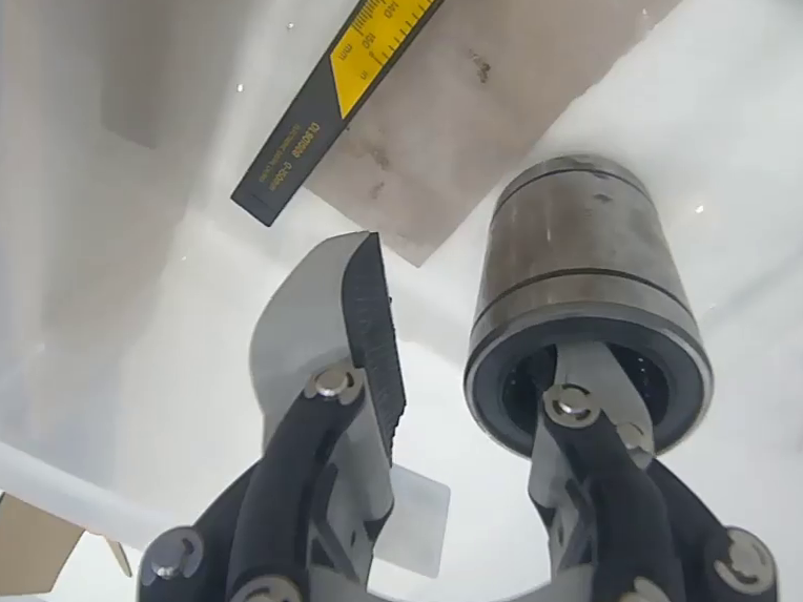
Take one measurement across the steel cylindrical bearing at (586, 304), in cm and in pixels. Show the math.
Physical size ≈ 4.6 cm
Endpoints: (477, 307), (687, 302)
Size in pixels = sqrt((687 - 477)^2 + (307 - 302)^2) = 210 px
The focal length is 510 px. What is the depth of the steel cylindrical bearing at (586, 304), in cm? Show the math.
Depth = focal length * physical size / size in pixels = 510 * 4.6 / 210 = 11.2 cm
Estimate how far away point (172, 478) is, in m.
0.304
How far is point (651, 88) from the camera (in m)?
0.131
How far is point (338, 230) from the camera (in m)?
0.174
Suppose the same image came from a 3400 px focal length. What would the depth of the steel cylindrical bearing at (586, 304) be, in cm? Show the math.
Depth = focal length * physical size / size in pixels = 3400 * 4.6 / 210 = 74.5 cm
